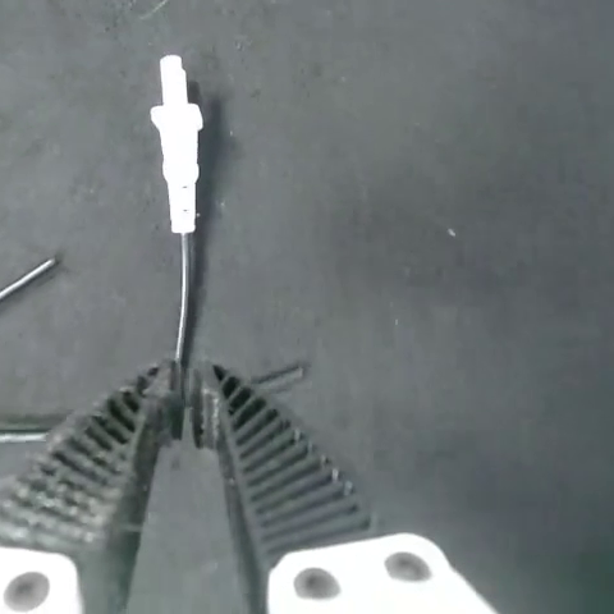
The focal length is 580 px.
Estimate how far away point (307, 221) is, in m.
0.19
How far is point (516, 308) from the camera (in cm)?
19.3
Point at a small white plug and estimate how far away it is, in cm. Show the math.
Pixel: (177, 118)
Edges: (165, 56), (195, 219)
Apparent span = sqrt((195 - 165)^2 + (219 - 56)^2) = 166 px
Real span ≈ 5.4 cm
Distance = focal length * real span / apparent span = 580 * 5.4 / 166 = 18.9 cm
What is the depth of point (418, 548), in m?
0.08
